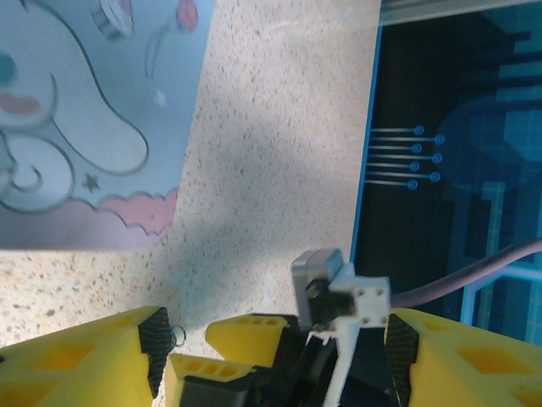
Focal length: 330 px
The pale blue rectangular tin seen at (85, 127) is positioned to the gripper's left.
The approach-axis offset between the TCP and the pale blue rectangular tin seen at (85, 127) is 33mm.
